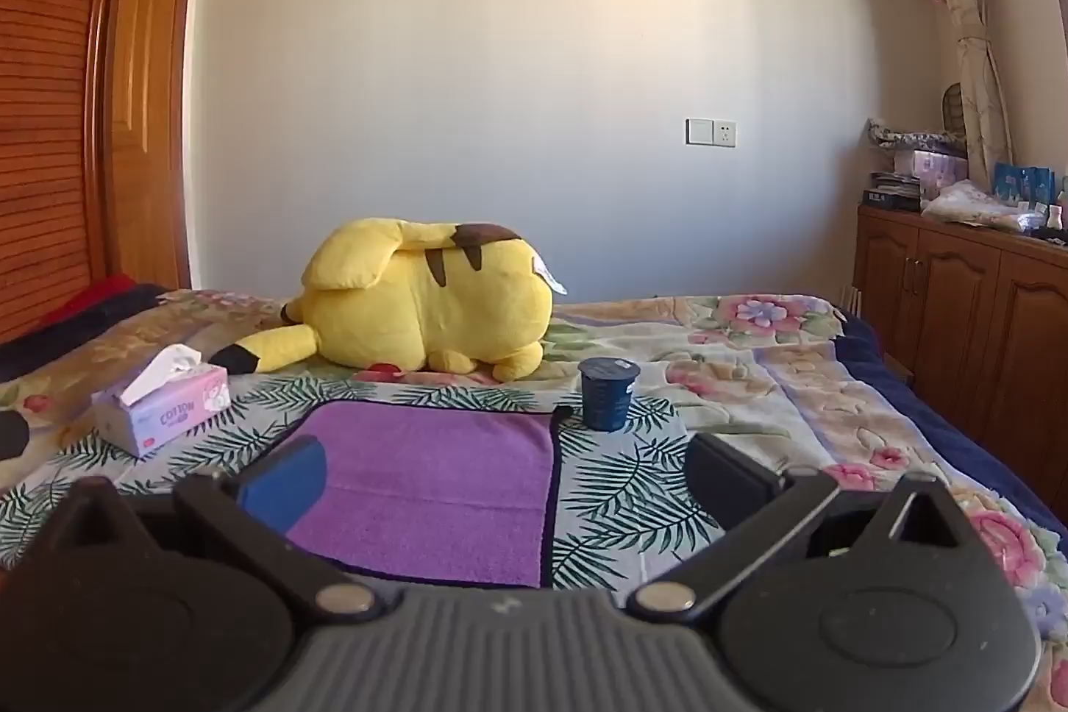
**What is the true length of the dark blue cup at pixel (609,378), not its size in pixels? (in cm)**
about 8.1cm

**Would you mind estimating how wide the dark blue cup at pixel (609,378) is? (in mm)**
about 53mm

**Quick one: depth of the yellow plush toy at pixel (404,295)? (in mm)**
about 781mm

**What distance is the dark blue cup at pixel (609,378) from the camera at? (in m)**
about 0.564m

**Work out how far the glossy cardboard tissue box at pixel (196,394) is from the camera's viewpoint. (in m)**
about 0.540m

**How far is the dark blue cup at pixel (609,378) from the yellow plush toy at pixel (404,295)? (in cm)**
about 34.9cm

